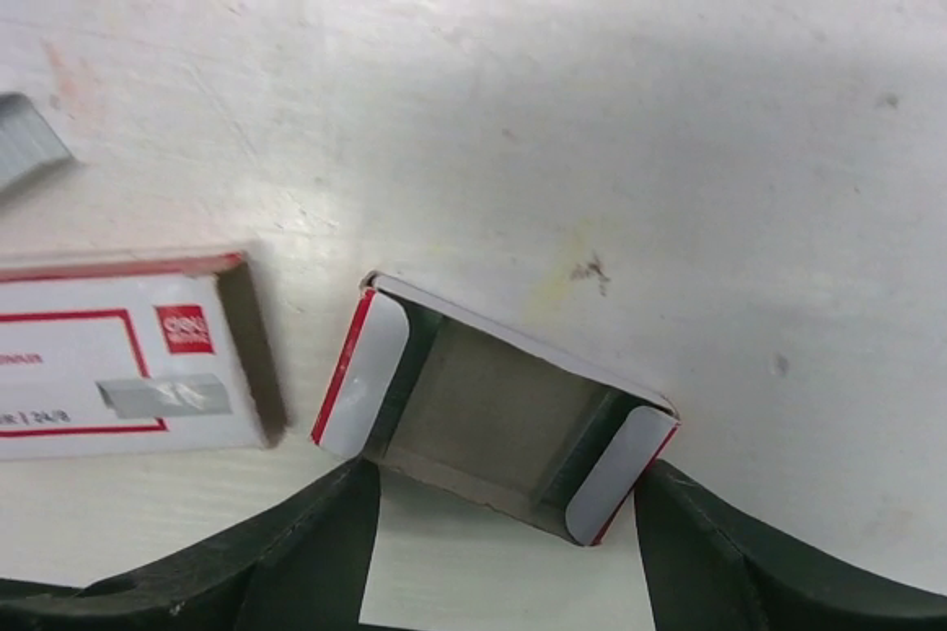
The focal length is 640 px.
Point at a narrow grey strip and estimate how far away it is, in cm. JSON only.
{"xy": [183, 395], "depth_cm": 12.8}
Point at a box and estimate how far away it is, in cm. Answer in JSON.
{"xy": [453, 400], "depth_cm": 13.6}
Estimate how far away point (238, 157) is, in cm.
11.8
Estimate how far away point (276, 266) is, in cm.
12.8
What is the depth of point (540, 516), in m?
0.146
